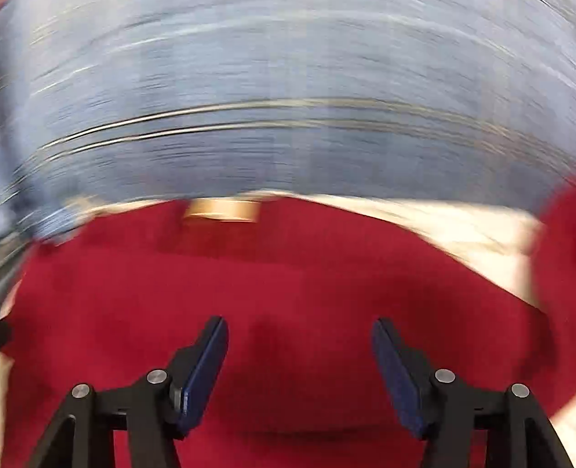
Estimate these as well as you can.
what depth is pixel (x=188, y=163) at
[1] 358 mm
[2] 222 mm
[2]
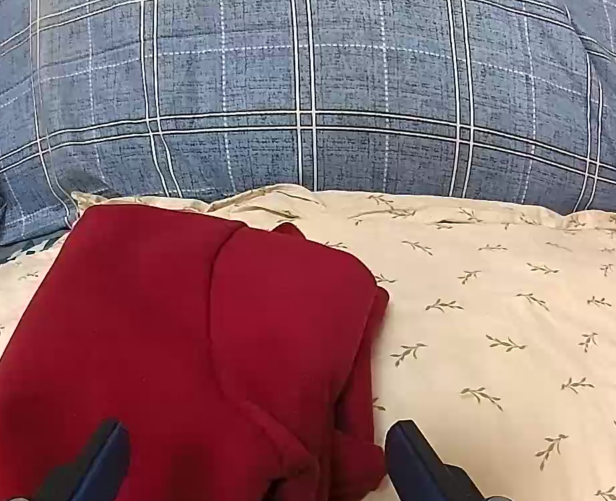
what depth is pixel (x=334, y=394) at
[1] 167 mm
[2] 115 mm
[1]
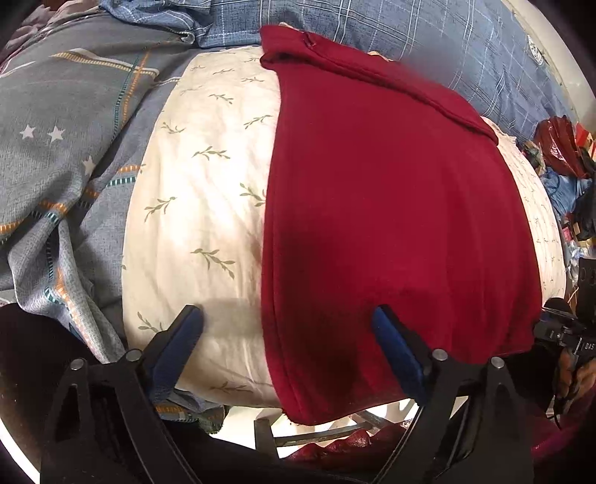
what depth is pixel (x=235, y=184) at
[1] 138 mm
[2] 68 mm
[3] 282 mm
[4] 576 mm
[1]
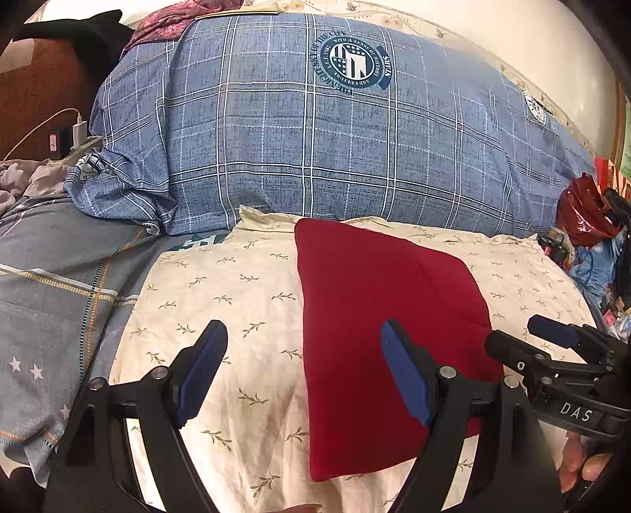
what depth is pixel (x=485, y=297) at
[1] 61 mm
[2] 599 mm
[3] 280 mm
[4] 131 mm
[3]
